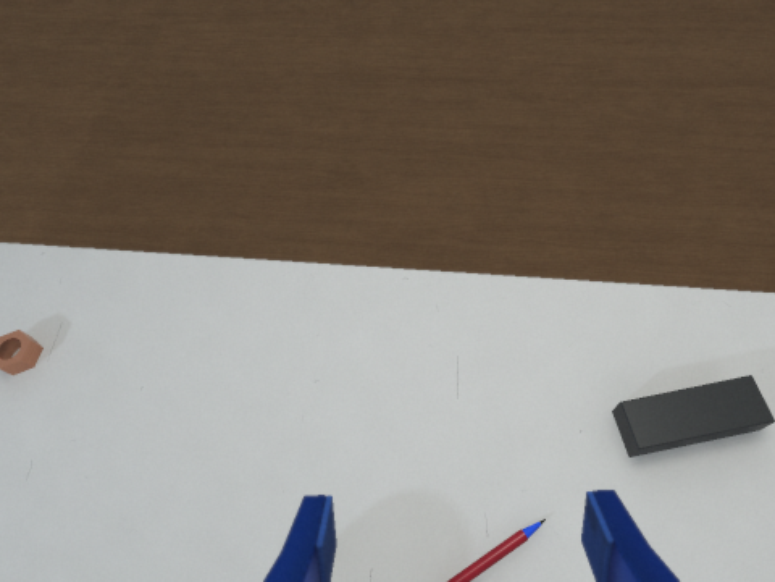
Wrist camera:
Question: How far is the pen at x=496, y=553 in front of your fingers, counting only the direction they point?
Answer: 16.9cm.

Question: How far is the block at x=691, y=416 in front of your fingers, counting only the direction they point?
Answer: 21.8cm.

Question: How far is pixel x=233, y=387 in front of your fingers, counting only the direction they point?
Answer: 28.3cm.

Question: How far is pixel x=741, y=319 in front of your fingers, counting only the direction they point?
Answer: 29.8cm.

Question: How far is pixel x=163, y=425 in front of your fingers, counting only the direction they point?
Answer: 26.1cm.

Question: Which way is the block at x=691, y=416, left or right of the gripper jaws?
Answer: Right.

